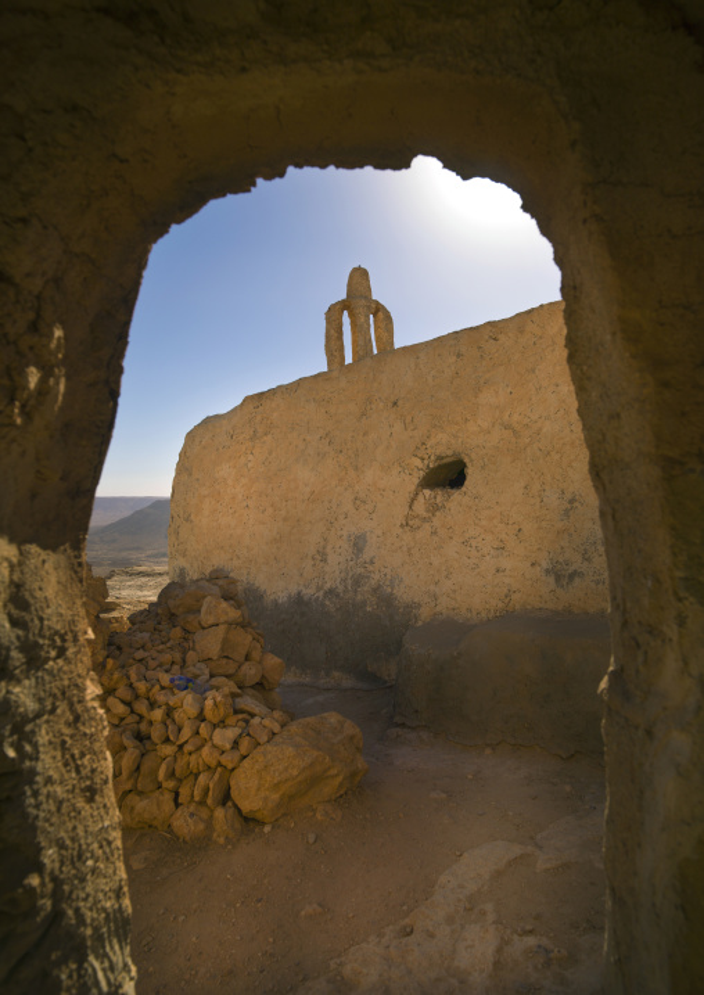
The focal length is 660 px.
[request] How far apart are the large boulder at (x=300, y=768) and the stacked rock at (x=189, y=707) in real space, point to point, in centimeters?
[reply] Approximately 55 cm.
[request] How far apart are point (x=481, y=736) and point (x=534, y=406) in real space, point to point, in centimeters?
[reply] Approximately 192 cm.
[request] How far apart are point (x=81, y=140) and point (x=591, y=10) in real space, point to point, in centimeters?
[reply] Approximately 118 cm.
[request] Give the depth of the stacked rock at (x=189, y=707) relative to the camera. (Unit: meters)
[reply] I'd say 2.89 m.
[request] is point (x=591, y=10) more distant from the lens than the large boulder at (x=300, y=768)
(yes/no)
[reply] No
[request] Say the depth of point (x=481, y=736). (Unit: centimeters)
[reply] The depth is 359 cm.
